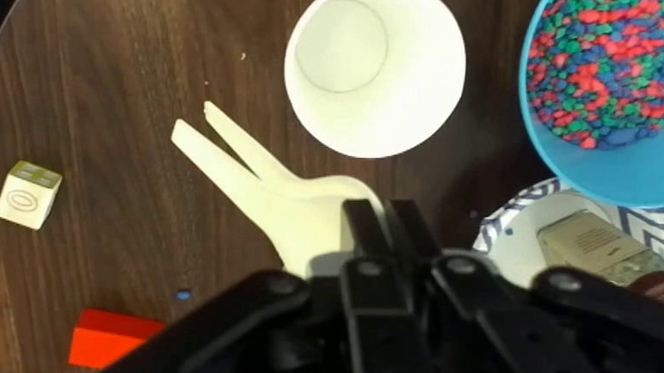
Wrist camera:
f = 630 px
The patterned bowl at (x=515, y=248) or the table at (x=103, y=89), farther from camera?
the patterned bowl
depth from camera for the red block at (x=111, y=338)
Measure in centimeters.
approximately 43.5 cm
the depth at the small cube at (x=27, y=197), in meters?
approximately 0.389 m
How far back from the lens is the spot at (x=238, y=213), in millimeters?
approximately 447 mm
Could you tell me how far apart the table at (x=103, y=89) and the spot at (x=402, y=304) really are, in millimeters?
approximately 344 mm
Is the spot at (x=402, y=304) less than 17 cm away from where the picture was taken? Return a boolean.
true
